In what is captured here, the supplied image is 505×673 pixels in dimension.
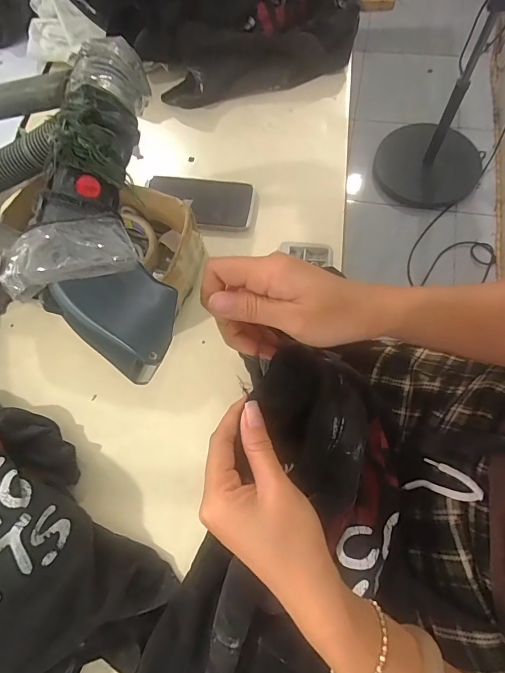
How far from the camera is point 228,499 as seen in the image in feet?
0.788

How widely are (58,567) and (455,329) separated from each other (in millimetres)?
397

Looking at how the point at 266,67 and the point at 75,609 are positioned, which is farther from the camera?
the point at 266,67

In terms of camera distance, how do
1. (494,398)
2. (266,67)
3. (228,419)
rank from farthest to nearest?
(266,67) → (494,398) → (228,419)

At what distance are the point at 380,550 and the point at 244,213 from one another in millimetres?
429

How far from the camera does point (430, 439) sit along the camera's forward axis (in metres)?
0.403

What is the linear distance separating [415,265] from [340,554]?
117.3 cm

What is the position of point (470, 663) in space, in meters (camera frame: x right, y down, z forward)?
(0.187, 0.280, 0.338)

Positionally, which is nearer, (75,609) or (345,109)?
(75,609)

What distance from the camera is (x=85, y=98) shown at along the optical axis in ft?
0.856

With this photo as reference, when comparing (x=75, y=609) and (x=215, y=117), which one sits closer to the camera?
(x=75, y=609)

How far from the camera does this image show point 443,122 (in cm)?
122.1

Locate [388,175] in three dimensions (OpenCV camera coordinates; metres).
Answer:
(0.467, -0.554, 1.352)

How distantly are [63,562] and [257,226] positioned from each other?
0.451m

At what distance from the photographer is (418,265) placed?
1338 mm

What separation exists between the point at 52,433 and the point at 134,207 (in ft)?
0.956

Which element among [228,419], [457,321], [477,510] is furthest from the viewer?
[477,510]

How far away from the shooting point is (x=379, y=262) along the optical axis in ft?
4.630

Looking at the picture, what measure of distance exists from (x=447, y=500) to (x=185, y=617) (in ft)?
0.910

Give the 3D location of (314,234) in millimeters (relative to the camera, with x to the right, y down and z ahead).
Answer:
(84, -139, 540)

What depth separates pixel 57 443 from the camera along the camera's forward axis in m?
0.435

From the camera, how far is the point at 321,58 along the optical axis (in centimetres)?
60.5

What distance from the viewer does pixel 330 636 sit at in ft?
0.735
